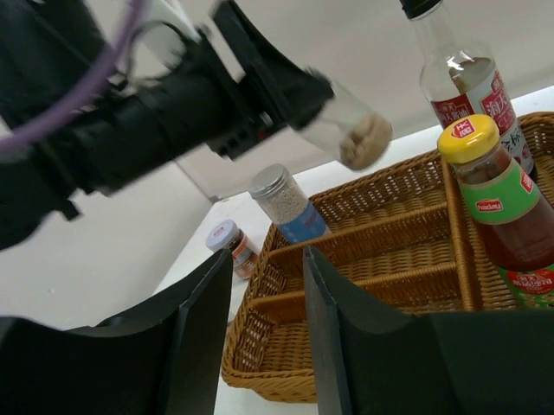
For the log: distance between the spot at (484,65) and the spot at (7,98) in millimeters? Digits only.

360

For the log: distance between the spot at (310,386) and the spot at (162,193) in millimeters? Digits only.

761

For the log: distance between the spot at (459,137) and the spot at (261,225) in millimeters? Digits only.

537

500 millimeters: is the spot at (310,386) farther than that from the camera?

No

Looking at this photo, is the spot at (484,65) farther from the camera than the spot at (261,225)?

No

